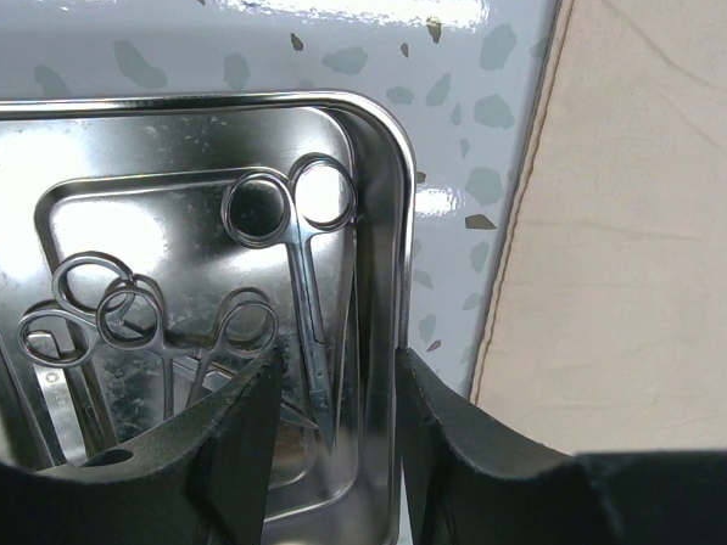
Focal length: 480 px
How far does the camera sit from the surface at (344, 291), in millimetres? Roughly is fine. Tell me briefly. Maybe 215 millimeters.
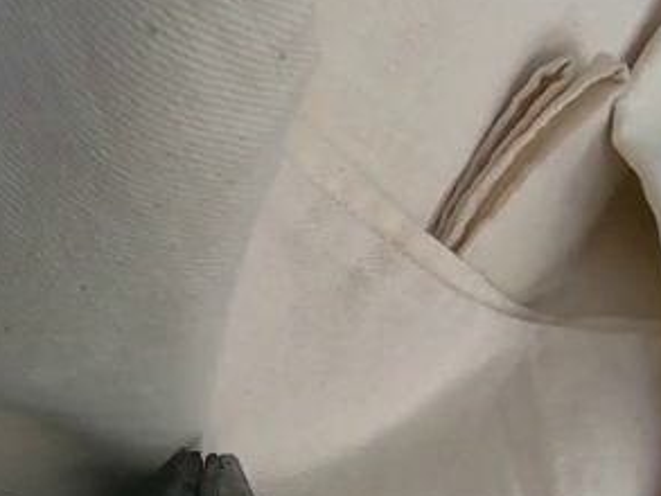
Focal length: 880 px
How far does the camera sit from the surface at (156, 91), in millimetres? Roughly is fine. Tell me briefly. Maybe 96 millimeters.
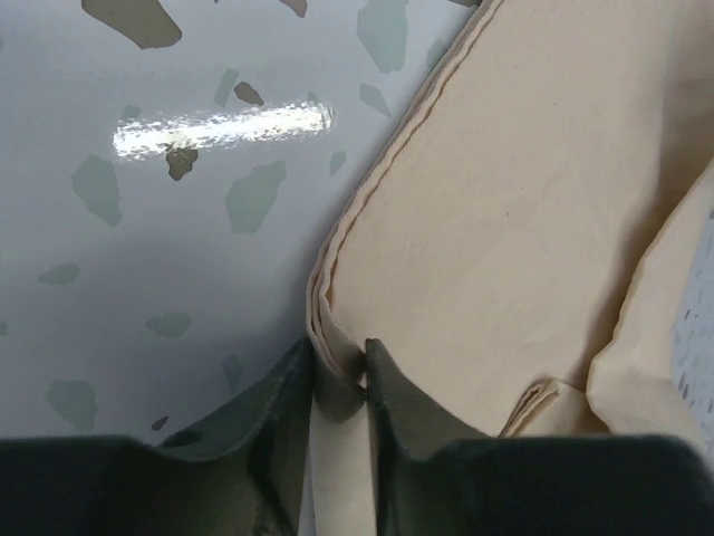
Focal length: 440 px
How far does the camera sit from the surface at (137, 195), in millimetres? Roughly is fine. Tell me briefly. Maybe 112 millimeters.
